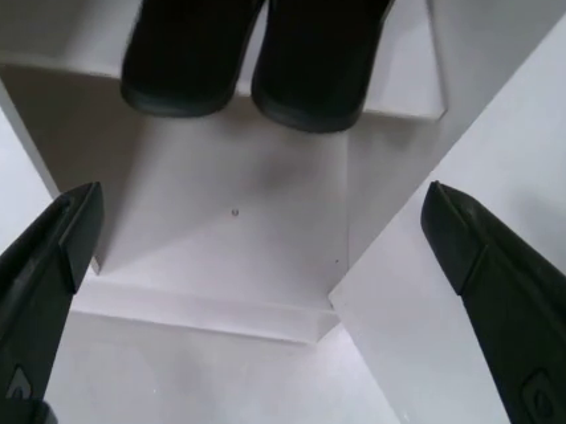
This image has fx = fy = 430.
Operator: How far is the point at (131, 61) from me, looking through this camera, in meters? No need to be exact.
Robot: Estimated at 0.26 m.
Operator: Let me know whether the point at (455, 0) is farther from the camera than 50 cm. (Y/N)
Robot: N.
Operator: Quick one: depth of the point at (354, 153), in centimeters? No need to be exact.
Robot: Its depth is about 49 cm.
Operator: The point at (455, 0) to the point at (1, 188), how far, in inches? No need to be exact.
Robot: Estimated: 13 in.
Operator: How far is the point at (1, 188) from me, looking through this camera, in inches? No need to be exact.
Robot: Somewhere near 11 in.
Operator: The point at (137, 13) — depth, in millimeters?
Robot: It's 279 mm away.
